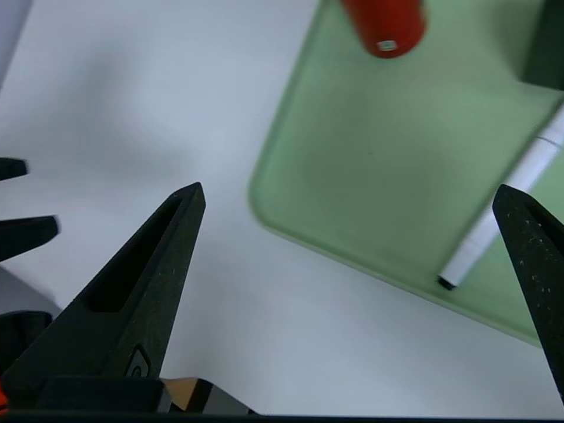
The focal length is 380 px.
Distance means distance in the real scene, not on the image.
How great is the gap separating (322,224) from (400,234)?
6.2cm

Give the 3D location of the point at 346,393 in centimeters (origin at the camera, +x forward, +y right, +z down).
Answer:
(27.7, 4.8, 13.5)

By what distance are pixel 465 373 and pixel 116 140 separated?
396mm

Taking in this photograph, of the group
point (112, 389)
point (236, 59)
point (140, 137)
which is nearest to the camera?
point (112, 389)

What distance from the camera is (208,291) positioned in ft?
1.122

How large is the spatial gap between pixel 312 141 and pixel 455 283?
0.160 meters

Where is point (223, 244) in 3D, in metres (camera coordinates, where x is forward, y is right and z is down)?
(0.344, -0.051, 0.029)

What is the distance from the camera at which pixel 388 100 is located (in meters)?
0.301

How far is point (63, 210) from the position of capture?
440 millimetres

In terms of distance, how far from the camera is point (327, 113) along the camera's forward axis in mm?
323

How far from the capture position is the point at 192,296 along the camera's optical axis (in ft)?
1.142

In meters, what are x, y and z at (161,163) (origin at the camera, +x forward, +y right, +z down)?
(0.393, -0.119, -0.048)

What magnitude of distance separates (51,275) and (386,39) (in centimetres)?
40.9

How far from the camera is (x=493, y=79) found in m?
0.269

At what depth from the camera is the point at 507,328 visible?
0.236 metres

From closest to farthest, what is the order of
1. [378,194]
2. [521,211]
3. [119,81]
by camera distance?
[521,211] < [378,194] < [119,81]

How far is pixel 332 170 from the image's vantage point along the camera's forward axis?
312 mm

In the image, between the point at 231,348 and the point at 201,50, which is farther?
the point at 201,50

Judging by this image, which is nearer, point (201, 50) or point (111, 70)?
point (201, 50)

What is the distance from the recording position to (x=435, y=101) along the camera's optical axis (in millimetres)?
285

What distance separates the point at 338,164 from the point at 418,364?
0.532 ft

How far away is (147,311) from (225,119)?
0.303 meters
